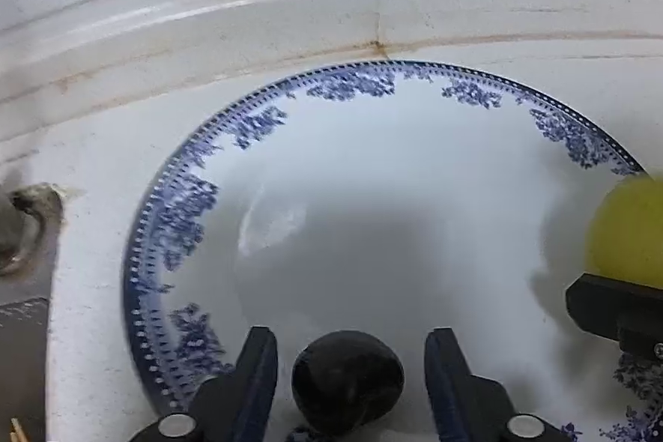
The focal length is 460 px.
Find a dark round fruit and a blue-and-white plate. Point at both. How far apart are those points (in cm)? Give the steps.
Dark round fruit: at (347, 383), depth: about 10.6 cm
Blue-and-white plate: at (222, 195), depth: about 17.6 cm
Offset in the image plane: about 7.0 cm
Depth offset = 17.6 - 10.6 = 7.0 cm
Total distance = sqrt(offset in the image plane^2 + depth offset^2) = sqrt(7.0^2 + 7.0^2) = 9.9 cm
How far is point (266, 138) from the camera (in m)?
0.196
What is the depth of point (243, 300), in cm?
14.9
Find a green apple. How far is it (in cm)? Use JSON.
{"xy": [652, 236], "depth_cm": 11.4}
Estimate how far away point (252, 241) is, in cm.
16.4
